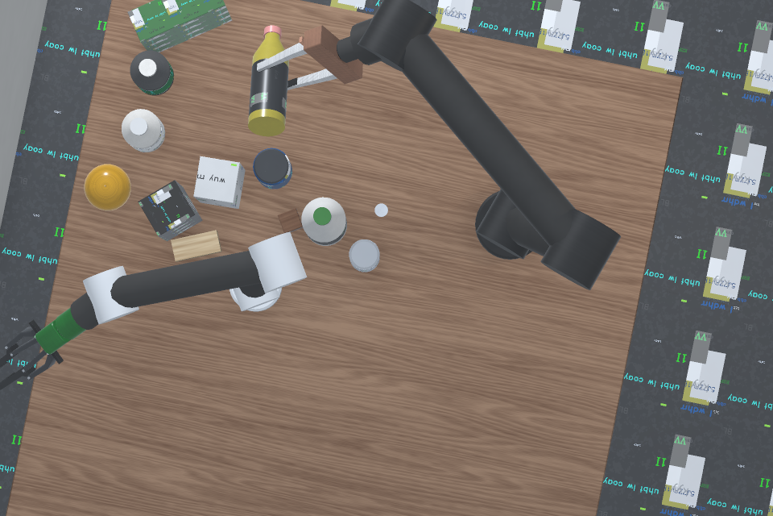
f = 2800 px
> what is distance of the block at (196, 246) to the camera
4.95 metres
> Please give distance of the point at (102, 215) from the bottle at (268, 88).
0.44 metres
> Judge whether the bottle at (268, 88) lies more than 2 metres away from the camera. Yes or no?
yes
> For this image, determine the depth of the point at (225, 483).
4.97 metres
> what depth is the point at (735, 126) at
5.76 metres
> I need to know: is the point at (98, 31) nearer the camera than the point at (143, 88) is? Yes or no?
no
